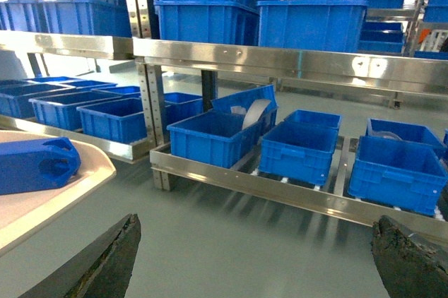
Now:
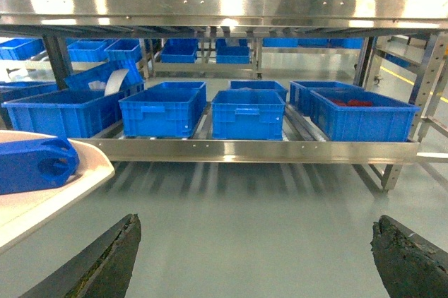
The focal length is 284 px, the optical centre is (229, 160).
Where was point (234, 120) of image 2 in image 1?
[378, 181]
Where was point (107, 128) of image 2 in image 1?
[242, 158]
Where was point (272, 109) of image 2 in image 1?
[430, 180]
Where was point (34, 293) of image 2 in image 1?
on the gripper
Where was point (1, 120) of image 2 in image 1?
[161, 135]
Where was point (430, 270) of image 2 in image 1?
on the gripper
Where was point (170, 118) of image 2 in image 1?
[307, 163]
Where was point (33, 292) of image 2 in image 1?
on the gripper
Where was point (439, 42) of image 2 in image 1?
out of view
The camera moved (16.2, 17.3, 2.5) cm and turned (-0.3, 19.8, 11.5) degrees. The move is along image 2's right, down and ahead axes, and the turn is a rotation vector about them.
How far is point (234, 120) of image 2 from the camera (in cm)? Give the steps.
In image 1: (378, 181)
Lens distortion: small
Corrected for the turn = (378, 181) rotated by (0.3, -19.8, -11.5) degrees = (270, 160)
Parallax in y = 160 - 120 = 40 px
Pixels from centre = 160 - 160 = 0 px
Depth = (focal length × move down - pixels from centre × move ahead) / parallax = (284 × 17.3 - 0 × 2.5) / 40 = (4913.2 - 0) / 40 = 4913.2 / 40 = 122.8 cm
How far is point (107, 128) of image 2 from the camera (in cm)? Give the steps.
In image 1: (242, 158)
Lens distortion: small
Corrected for the turn = (242, 158) rotated by (0.3, -19.8, -11.5) degrees = (141, 164)
Parallax in y = 164 - 128 = 36 px
Pixels from centre = 164 - 160 = 4 px
Depth = (focal length × move down - pixels from centre × move ahead) / parallax = (284 × 17.3 - 4 × 2.5) / 36 = (4913.2 - 10) / 36 = 4903.2 / 36 = 136.2 cm
